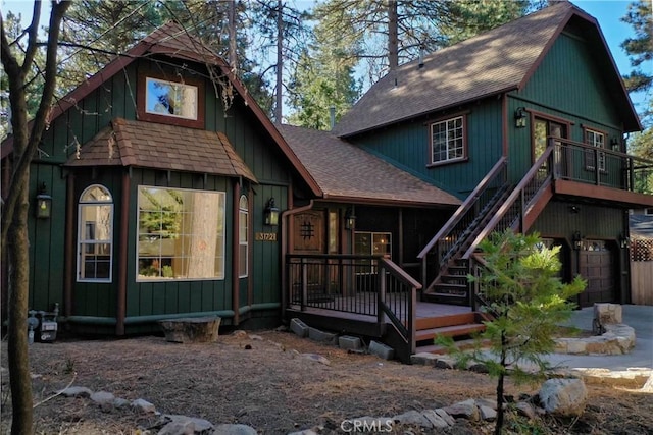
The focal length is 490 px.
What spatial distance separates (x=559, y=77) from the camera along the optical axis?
42.7 ft

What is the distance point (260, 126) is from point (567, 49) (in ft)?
31.0

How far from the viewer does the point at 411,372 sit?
5.90m

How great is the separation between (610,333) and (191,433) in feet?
24.1

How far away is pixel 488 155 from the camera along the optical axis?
11922 mm

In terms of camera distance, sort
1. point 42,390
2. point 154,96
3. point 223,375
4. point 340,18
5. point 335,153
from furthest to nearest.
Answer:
point 340,18, point 335,153, point 154,96, point 223,375, point 42,390

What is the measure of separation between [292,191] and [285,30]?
13268 millimetres

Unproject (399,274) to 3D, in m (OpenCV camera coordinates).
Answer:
(1.05, 0.83, 7.03)

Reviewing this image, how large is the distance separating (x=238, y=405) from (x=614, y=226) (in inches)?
562

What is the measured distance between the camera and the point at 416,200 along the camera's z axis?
11375mm

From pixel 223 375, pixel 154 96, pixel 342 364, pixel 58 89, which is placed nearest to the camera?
pixel 223 375

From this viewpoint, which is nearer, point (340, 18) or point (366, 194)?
point (366, 194)

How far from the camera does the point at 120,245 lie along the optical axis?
7148 mm

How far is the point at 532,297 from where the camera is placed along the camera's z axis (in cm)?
368

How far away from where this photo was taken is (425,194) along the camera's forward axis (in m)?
12.0

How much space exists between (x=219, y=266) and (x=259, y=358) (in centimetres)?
261

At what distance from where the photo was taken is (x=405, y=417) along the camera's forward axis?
3.67m

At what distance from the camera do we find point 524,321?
361 cm

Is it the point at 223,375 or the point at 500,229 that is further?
the point at 500,229

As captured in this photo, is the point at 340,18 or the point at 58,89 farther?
the point at 340,18

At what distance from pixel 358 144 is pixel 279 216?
22.9 ft

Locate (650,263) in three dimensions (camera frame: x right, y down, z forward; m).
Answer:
(9.82, 1.39, 14.75)

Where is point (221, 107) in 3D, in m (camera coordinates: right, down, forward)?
(-1.88, -1.98, 8.77)
